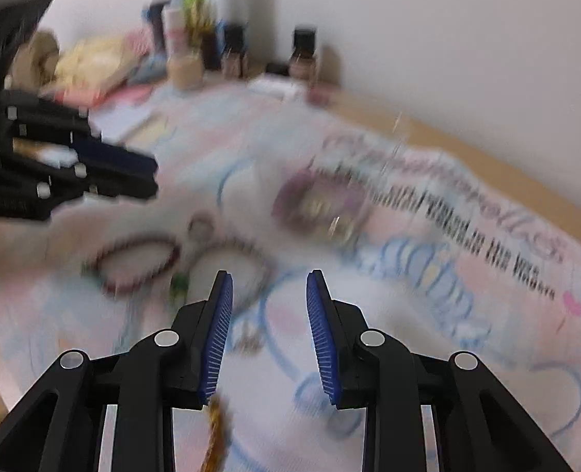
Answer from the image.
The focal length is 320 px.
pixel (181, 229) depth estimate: 23.0 cm.
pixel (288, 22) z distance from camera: 38.1 cm.
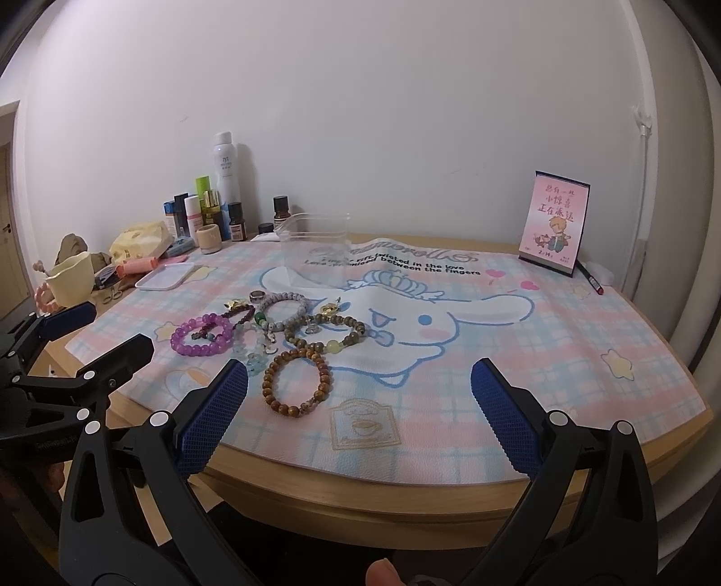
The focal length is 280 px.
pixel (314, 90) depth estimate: 45.5 cm.
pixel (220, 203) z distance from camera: 53.1 cm.
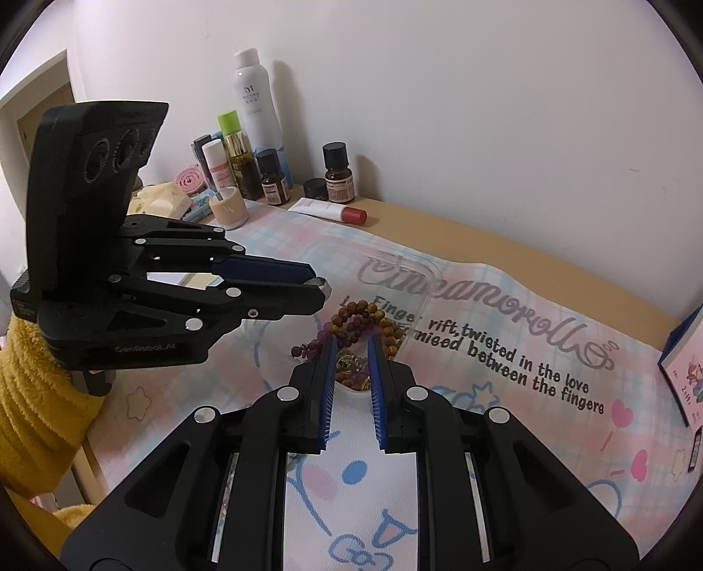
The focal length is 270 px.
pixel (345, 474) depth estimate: 14.1 cm.
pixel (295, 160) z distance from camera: 40.8 cm.
